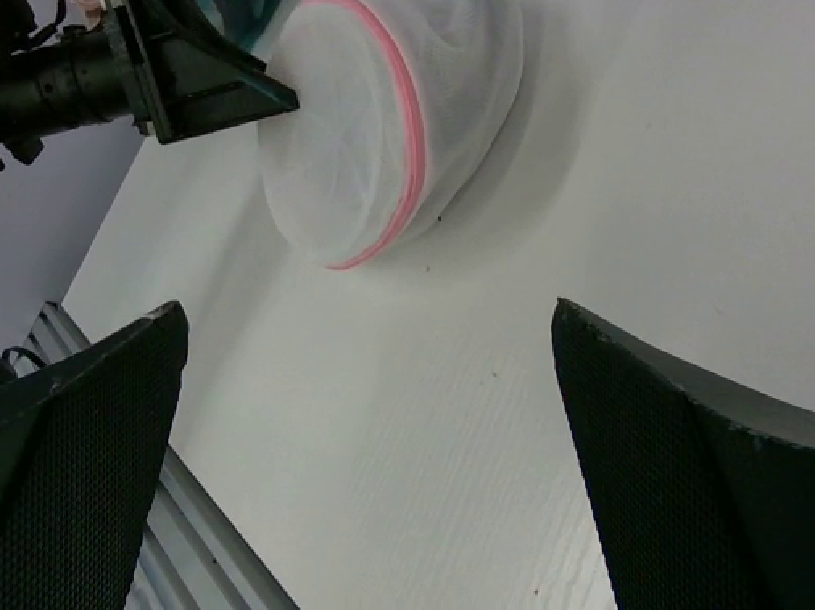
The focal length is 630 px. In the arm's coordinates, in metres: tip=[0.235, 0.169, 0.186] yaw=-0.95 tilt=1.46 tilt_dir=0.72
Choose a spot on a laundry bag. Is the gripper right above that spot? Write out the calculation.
Laundry bag: at (401, 66)
Spot straight below the gripper: (647, 442)
Gap right in the picture ≈ -0.041 m
Gap up in the picture ≈ 0.166 m
Picture right, in the arm's axes = (cos(yaw), sin(yaw)) = (cos(-0.95), sin(-0.95)) = (0.582, -0.813)
Picture up, in the arm's axes = (-sin(yaw), cos(yaw)) = (0.813, 0.582)
Move = gap right × picture right + gap up × picture up = -0.041 × (0.582, -0.813) + 0.166 × (0.813, 0.582) = (0.111, 0.130) m
Goal = tip + move = (0.235, 0.169) + (0.111, 0.130) = (0.346, 0.299) m
Length of the move = √(0.111² + 0.130²) = 0.171 m
Lined up (within 0.02 m)? 0.171 ≥ 0.02, so no
